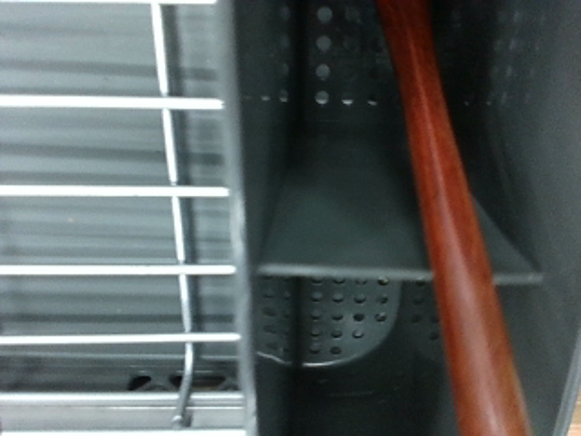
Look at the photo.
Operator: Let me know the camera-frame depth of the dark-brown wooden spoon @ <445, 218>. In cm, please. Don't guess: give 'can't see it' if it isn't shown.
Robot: About 8.9cm.
